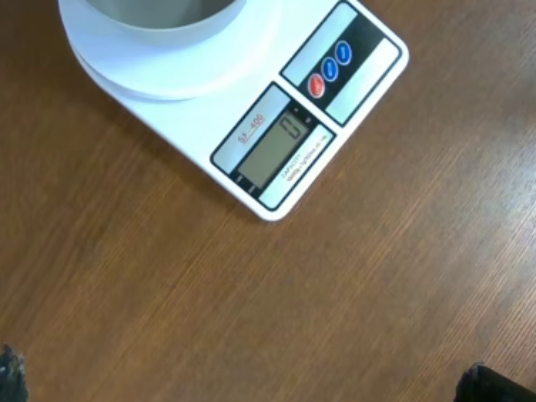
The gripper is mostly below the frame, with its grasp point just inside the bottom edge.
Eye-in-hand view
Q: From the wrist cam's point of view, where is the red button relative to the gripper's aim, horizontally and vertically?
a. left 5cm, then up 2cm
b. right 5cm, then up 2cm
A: b
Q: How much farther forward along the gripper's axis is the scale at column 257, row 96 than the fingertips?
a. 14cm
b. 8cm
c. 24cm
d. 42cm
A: c
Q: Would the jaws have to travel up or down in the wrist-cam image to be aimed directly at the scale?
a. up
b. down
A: a
